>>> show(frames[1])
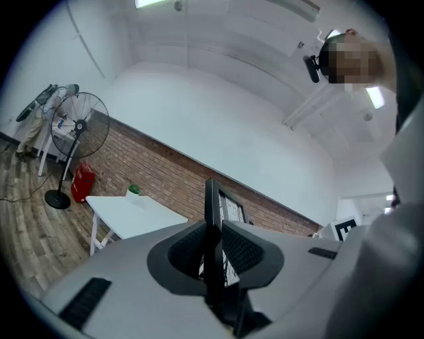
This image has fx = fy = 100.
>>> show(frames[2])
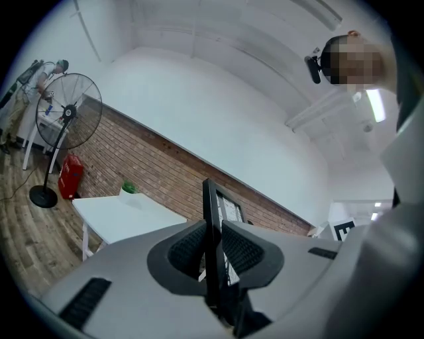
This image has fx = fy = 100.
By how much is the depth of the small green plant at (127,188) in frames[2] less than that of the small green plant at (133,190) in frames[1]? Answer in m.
0.12 meters

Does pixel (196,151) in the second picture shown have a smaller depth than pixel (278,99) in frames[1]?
yes

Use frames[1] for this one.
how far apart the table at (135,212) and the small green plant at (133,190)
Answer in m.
about 0.18 meters

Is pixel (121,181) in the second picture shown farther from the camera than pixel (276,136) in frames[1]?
no

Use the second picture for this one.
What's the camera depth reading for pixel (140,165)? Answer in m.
about 1.02 meters

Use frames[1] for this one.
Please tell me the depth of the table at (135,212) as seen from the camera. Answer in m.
about 0.62 meters

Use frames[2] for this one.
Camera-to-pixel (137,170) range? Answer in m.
about 1.00 meters

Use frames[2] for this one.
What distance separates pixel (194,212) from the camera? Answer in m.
about 1.08 meters

